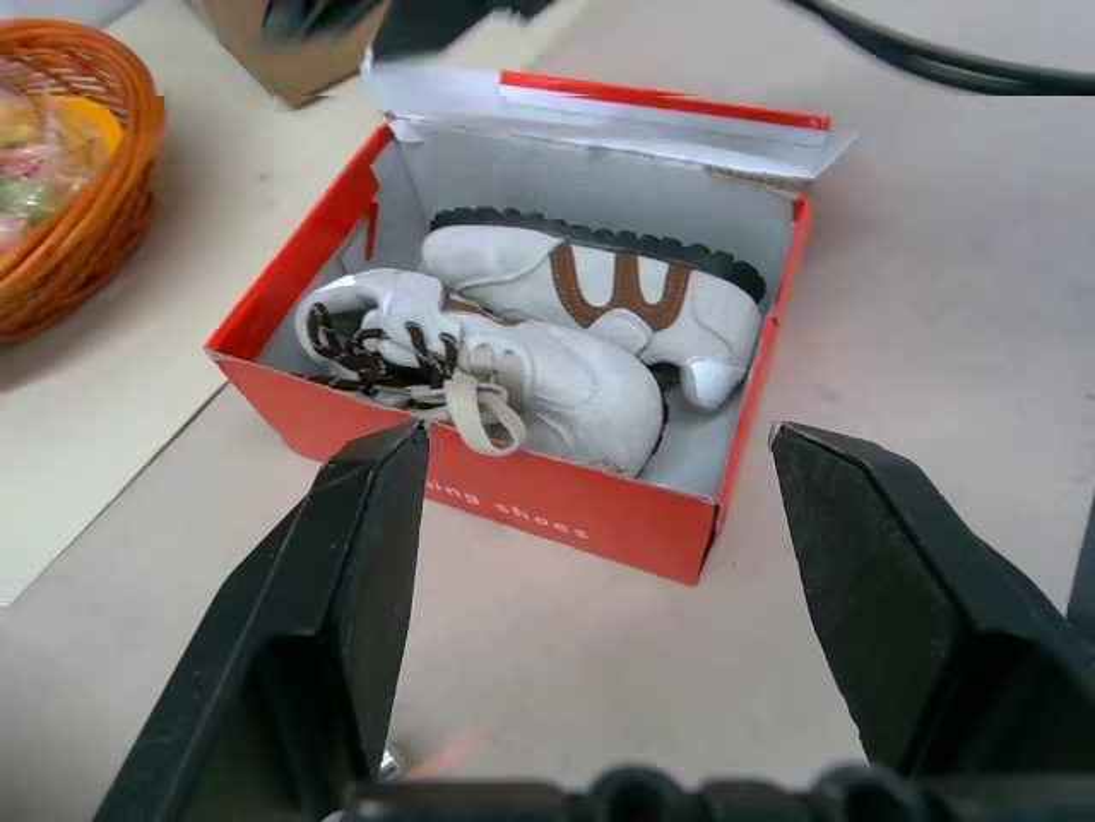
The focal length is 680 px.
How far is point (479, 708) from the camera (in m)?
0.26
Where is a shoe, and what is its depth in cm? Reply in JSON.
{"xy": [553, 389], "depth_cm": 25.0}
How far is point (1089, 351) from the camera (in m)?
0.31
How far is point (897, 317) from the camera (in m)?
0.33
